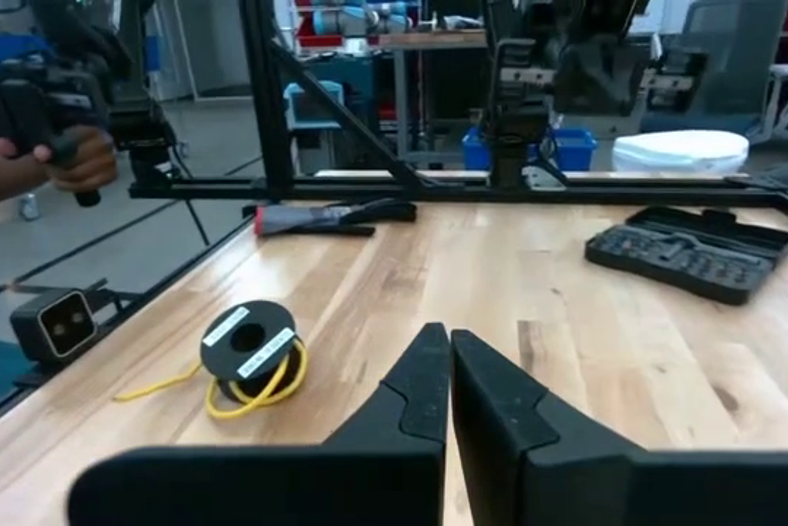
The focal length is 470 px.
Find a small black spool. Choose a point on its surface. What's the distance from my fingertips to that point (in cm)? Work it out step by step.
Where the fingertips would meet: at (451, 346), depth ≈ 10.9 cm
Small black spool: at (248, 342), depth ≈ 33.7 cm
Forward = object depth - fingertip depth = 33.7 - 10.9 = 22.8 cm
Right of the fingertips ≈ -12.2 cm
Down from the fingertips ≈ 3.6 cm
Total distance = √(forward² + right² + down²) = √(22.8² + (-12.2)² + 3.6²) = 26.1 cm
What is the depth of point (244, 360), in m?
0.320
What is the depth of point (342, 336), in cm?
40.8
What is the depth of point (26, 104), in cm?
46.3
